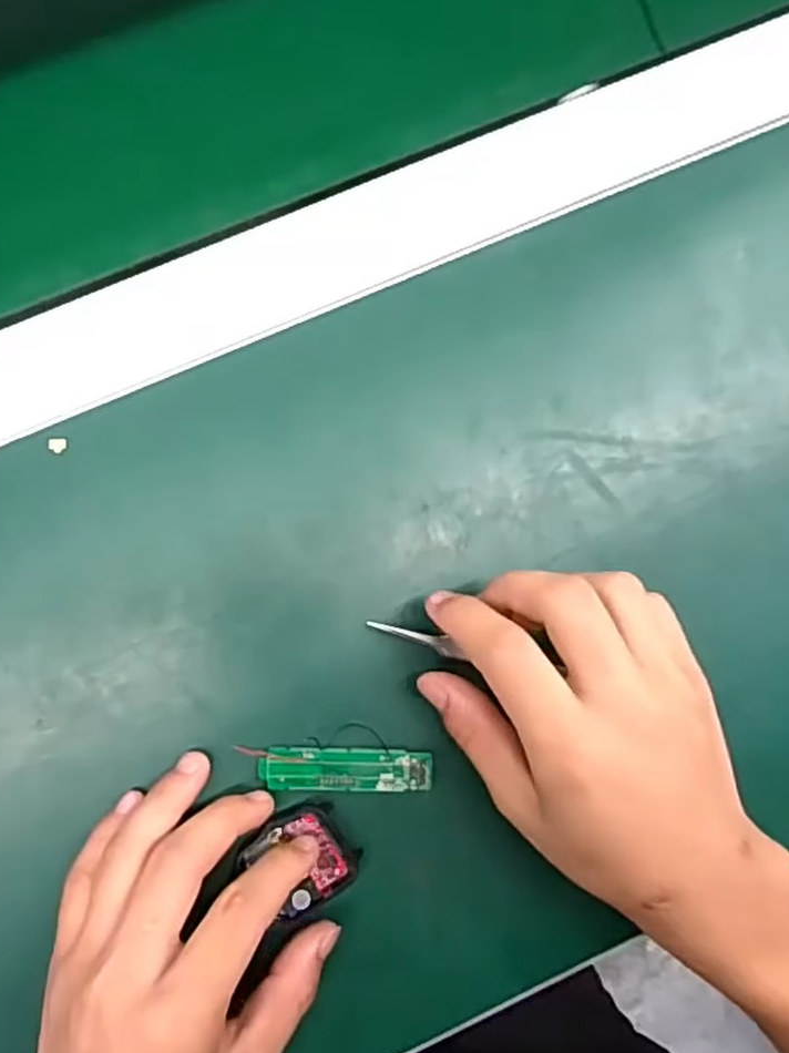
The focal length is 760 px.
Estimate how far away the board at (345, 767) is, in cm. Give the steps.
Opposite edges: (257, 769), (433, 769)
Actual size: about 7.3 cm
Size in pixels = 433 - 257 = 176 px
Depth = focal length * actual size / size in pixels = 760 * 7.3 / 176 = 31.5 cm
